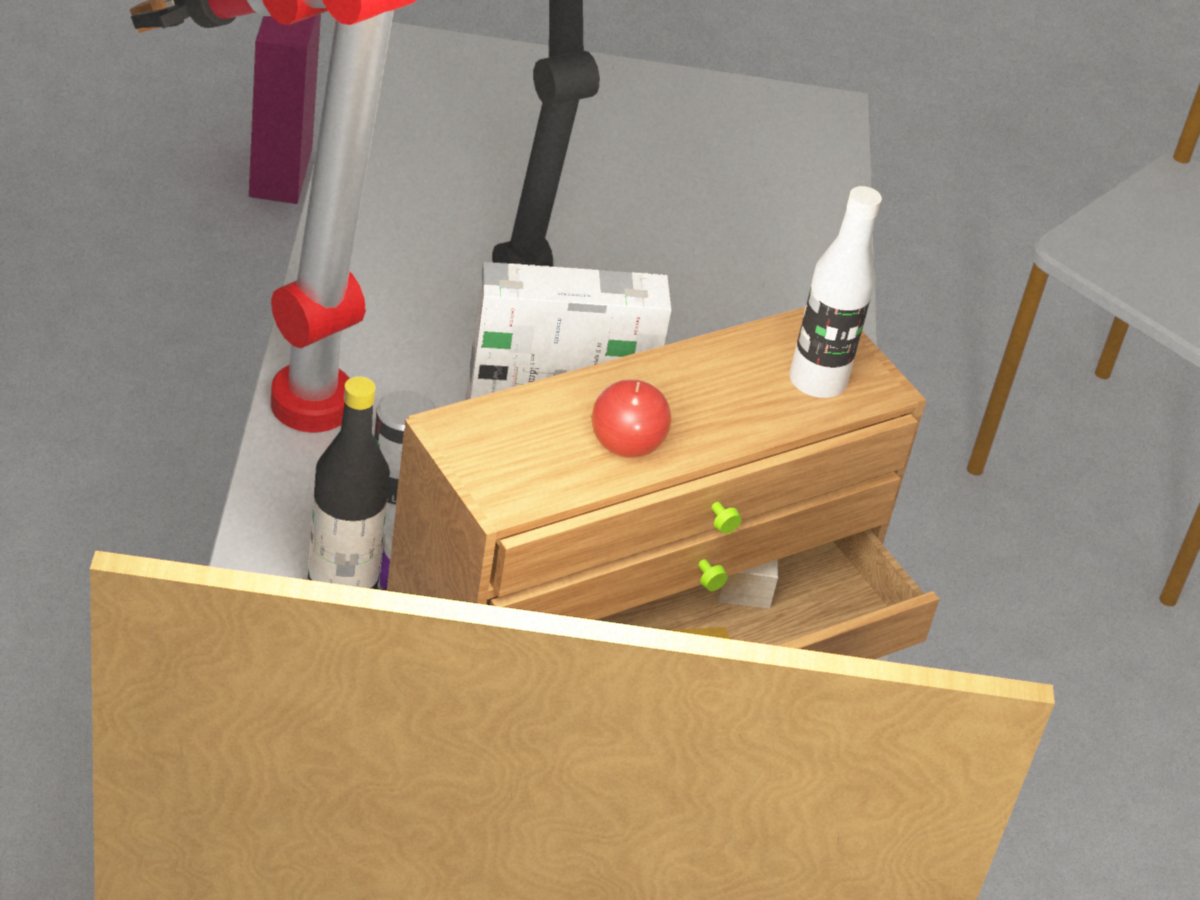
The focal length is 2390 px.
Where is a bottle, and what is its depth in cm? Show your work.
Pixel: (350, 498)
Edges: (315, 478), (388, 485)
Size in the image = √((388 - 315)² + (485 - 478)²) = 73 px
Physical size ≈ 7.4 cm
Depth = focal length · physical size / size in the image = 2390 · 7.4 / 73 = 242.3 cm
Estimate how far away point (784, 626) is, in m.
2.500
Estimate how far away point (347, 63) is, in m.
2.404
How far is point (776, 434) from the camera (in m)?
2.358
